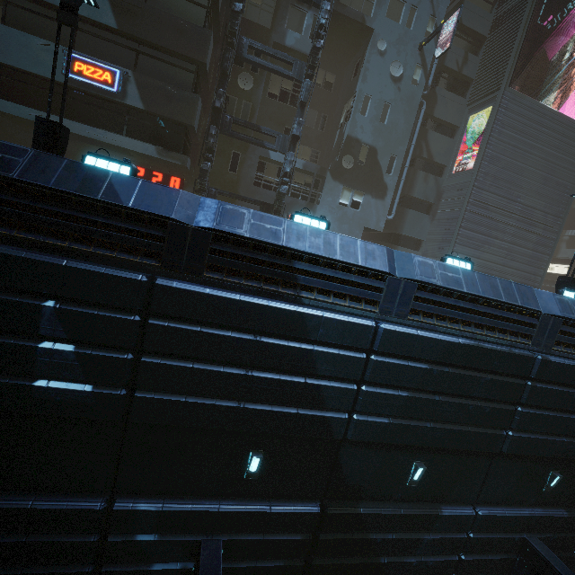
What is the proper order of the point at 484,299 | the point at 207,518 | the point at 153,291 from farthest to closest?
1. the point at 484,299
2. the point at 207,518
3. the point at 153,291

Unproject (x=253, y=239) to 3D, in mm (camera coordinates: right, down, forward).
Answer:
(-863, -1232, 7367)

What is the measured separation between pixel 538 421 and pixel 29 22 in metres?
26.3

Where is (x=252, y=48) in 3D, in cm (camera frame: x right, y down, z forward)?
(-195, -1312, 1581)

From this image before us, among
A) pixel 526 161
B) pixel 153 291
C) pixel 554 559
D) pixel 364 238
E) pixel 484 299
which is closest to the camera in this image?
pixel 153 291

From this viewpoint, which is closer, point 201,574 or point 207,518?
point 201,574

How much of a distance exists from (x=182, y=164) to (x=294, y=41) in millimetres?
10812

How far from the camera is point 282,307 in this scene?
7305 mm

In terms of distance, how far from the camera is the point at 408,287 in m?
8.44

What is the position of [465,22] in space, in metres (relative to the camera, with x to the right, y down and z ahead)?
(13.05, -19.42, 21.03)

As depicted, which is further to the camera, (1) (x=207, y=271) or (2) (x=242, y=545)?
(2) (x=242, y=545)

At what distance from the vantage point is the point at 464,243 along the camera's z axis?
20969mm

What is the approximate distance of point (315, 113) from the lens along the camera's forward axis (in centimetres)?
2303

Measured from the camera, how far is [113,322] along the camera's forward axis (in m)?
6.54

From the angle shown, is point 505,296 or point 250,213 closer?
point 250,213

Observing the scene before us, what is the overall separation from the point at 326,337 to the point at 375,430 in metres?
3.48

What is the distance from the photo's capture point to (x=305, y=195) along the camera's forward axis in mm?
19453

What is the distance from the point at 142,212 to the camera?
6.73m

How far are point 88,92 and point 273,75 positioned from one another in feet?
36.8

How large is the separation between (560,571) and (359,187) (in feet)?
66.0

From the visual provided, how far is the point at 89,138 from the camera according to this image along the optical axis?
1416 centimetres

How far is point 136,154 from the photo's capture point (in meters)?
15.1

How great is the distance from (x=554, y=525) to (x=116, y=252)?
1821 centimetres
